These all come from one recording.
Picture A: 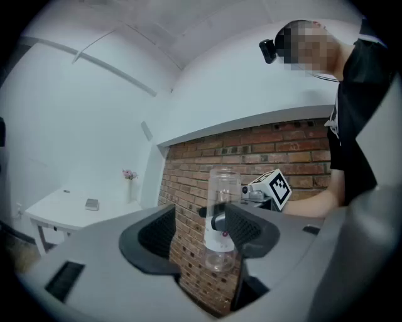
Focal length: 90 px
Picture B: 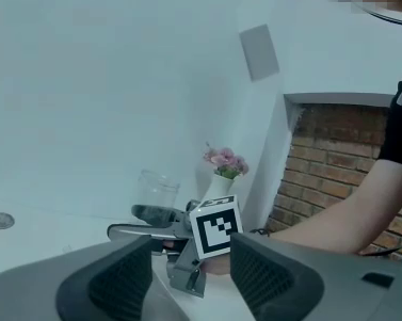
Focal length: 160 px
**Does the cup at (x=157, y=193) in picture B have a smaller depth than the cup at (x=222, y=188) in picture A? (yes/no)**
no

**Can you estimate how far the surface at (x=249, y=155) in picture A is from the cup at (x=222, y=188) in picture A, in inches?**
about 16.3 inches

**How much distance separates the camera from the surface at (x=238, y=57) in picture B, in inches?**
about 25.4 inches

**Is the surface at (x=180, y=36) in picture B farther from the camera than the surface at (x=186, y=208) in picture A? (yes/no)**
no

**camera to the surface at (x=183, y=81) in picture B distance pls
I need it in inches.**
about 20.7 inches

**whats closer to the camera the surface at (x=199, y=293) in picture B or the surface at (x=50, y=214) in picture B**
the surface at (x=199, y=293) in picture B

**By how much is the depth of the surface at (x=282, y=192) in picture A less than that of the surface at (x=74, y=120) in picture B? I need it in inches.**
7.6 inches

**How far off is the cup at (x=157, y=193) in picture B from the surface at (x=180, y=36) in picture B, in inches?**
about 21.5 inches

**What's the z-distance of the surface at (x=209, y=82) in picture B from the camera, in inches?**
about 23.0 inches

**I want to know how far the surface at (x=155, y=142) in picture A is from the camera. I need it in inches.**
about 39.3 inches

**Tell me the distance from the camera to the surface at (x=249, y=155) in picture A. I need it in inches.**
about 19.6 inches

